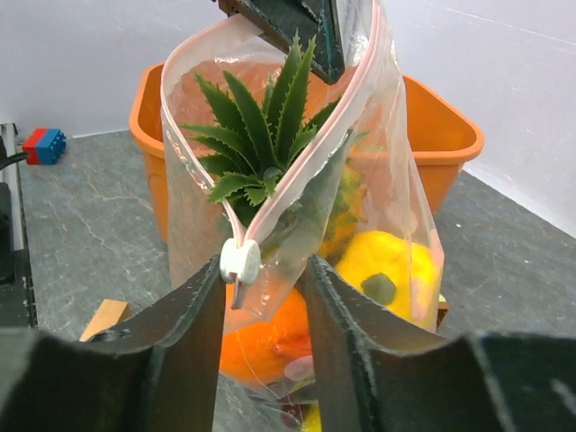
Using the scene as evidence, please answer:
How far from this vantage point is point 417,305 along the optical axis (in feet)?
0.74

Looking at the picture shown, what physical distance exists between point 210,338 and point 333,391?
0.04 m

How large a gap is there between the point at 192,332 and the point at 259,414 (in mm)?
289

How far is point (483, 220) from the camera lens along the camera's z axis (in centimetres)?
60.4

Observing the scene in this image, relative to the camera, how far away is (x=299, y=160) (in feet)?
0.46

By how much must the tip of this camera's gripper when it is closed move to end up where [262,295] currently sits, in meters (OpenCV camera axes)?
(-0.001, 0.013, 0.001)

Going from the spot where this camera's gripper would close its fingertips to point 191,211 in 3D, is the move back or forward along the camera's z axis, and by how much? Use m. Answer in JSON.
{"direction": "forward", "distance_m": 0.031}

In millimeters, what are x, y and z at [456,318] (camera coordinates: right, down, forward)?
(189, 115, 444)

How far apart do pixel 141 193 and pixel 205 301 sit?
1.635 ft

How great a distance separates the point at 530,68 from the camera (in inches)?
24.63

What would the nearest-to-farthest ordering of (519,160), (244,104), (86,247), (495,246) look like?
(244,104) < (86,247) < (495,246) < (519,160)

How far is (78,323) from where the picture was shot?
0.38m

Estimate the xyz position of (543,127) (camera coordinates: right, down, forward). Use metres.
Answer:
(0.401, -0.140, 0.628)

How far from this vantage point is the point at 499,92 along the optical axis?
0.67 metres

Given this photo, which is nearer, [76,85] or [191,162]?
[191,162]

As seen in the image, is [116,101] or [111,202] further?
[116,101]

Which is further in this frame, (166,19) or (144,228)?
(166,19)

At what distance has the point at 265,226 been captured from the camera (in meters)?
0.13

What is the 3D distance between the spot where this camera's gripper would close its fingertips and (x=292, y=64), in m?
0.09

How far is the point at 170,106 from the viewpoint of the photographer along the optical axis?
0.20m

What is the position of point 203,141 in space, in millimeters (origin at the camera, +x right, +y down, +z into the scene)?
(-37, -33, 170)

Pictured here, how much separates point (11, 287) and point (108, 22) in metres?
0.49

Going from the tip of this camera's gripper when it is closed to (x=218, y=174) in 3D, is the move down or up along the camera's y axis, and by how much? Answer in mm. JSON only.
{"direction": "up", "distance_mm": 36}

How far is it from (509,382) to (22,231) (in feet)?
1.82

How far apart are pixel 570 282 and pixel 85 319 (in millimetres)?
585

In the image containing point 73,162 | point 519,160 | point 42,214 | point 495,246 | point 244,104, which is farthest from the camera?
point 519,160

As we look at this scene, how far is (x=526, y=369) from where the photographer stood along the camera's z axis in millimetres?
33
